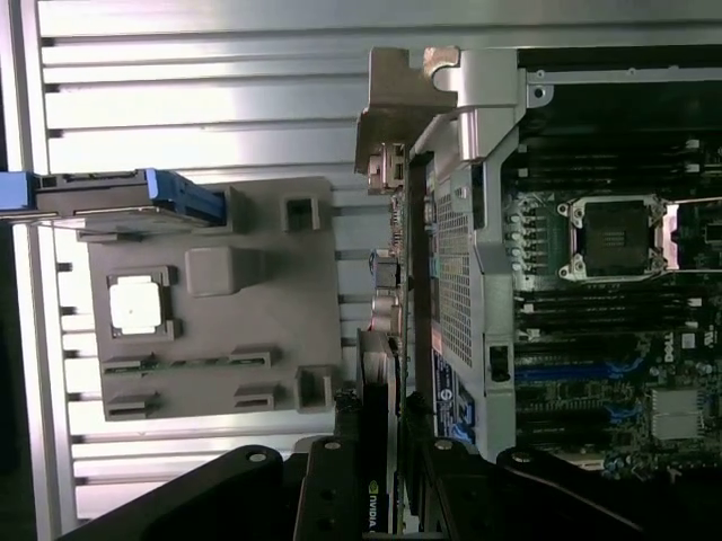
Operator: Distance of the point at (x=324, y=271) relative to the point at (x=710, y=248)? I need it in millimetres. Tell me briefly.
Robot: The point at (x=710, y=248) and the point at (x=324, y=271) sit about 344 mm from each other.
Operator: What is the depth value of the point at (x=380, y=343)? I need it in millimetres. Tell me briefly.
Robot: The estimated depth of the point at (x=380, y=343) from the camera is 151 mm.
Operator: In this picture, how far from the camera is the point at (x=710, y=248)? I need it in millimetres. Tell me briefly.
Robot: The z-distance from the camera to the point at (x=710, y=248) is 391 mm.
